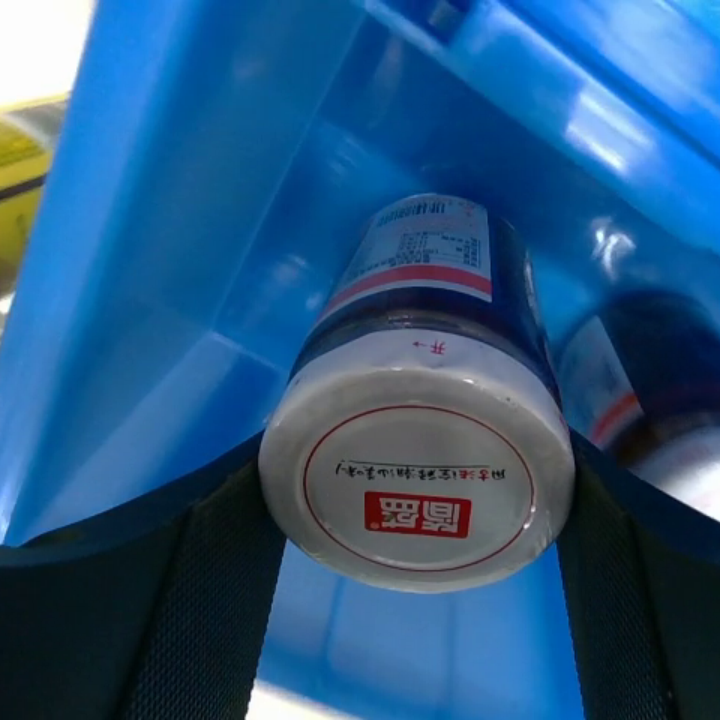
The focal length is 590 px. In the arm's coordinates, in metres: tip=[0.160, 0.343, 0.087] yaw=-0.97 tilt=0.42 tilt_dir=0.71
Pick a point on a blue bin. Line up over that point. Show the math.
Blue bin: pixel (156, 341)
Going straight down, the gripper lands at: (424, 434)
Offset right in the image ≈ -0.069 m
Offset up in the image ≈ 0.020 m
Image right, in the arm's axes = (cos(yaw), sin(yaw)) = (cos(-0.97), sin(-0.97)) = (0.565, -0.825)
Image up, in the arm's axes = (-sin(yaw), cos(yaw)) = (0.825, 0.565)
Move = offset right × image right + offset up × image up = -0.069 × (0.565, -0.825) + 0.020 × (0.825, 0.565) = (-0.022, 0.068) m
Goal = tip + move = (0.160, 0.343) + (-0.022, 0.068) = (0.138, 0.411) m
Length of the move = √((-0.022)² + 0.068²) = 0.071 m
Lined up before the move (within 0.02 m)? 0.071 ≥ 0.02, so no
